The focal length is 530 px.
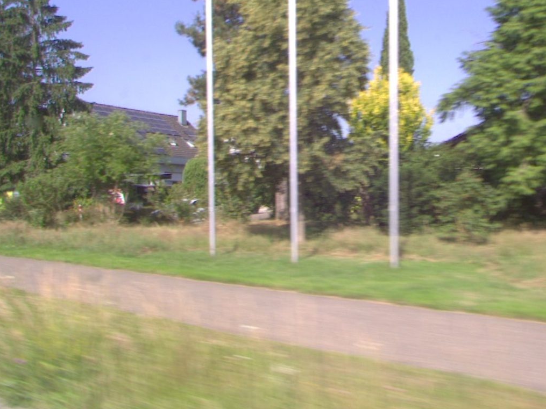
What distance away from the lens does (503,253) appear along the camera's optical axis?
9724 millimetres

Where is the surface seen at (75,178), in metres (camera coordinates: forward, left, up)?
(22.44, 7.66, 0.98)

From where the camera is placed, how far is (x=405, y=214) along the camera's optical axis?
1666 centimetres

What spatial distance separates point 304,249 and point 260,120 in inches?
135

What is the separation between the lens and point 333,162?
1434 cm

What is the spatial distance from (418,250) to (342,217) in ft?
42.7

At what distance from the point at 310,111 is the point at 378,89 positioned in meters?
9.38

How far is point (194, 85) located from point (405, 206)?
12.1 meters

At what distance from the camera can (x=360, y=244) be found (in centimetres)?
1277

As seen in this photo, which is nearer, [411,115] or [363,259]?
[363,259]

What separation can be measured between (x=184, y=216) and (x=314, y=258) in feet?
29.1

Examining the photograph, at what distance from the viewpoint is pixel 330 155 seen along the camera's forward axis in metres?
16.1

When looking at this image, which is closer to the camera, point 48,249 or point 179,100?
point 48,249

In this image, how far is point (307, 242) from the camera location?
14316mm

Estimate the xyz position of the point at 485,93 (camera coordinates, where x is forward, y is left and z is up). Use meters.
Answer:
(13.25, -5.60, 2.83)

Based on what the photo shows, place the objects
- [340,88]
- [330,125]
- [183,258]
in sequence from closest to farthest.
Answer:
1. [183,258]
2. [340,88]
3. [330,125]

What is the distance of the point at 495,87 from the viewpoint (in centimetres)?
1319

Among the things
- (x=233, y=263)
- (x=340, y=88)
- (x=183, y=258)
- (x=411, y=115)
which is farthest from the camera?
(x=411, y=115)

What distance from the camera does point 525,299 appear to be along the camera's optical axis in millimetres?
6781

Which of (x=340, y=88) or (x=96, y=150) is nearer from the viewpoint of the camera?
(x=340, y=88)

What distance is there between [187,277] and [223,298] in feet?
7.41

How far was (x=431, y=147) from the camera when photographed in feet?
61.7

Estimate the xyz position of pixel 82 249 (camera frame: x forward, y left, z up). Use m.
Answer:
(15.42, 5.06, -1.18)
